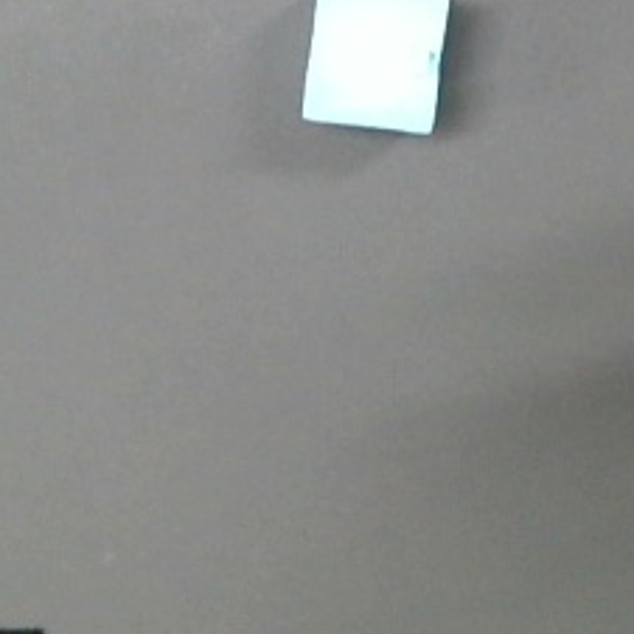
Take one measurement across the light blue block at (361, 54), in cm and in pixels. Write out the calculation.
Actual size ≈ 5.6 cm
Endpoints: (312, 48), (437, 64)
Apparent size = √((437 - 312)² + (64 - 48)²) = 126 px
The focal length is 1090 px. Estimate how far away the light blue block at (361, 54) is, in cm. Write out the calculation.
Depth = focal length × actual size / apparent size = 1090 × 5.6 / 126 = 48.4 cm
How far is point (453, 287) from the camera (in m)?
0.566
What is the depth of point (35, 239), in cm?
55.5
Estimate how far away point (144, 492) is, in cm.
59.1
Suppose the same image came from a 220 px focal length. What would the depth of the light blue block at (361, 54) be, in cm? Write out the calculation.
Depth = focal length × actual size / apparent size = 220 × 5.6 / 126 = 9.8 cm
